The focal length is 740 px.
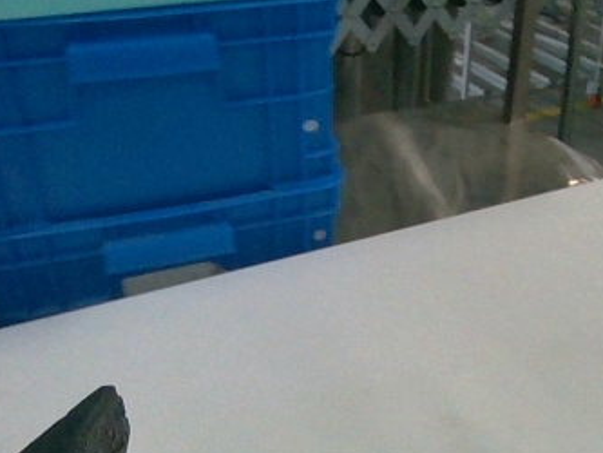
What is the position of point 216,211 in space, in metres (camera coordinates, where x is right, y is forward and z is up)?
(-0.070, 0.623, 0.012)

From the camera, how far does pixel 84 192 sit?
583mm

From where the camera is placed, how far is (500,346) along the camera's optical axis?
0.519 metres

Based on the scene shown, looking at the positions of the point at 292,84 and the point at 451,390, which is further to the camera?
the point at 292,84

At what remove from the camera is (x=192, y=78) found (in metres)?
0.572

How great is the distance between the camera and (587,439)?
43.1 centimetres

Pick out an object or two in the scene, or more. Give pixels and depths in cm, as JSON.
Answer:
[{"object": "table", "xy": [500, 307], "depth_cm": 56.3}]

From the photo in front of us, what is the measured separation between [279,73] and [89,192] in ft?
0.574

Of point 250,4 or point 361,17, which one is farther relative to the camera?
point 361,17

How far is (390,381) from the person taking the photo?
1.607 feet

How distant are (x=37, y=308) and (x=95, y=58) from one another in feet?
0.700

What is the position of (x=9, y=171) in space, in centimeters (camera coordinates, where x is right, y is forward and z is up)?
(-21.1, 55.8, 4.0)

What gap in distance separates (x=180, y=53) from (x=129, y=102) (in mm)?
55

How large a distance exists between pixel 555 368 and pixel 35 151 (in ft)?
1.328

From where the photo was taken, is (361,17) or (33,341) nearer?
(33,341)

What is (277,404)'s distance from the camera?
47.4 cm

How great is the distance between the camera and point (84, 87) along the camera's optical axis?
547 mm

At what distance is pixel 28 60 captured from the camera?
1.721 feet
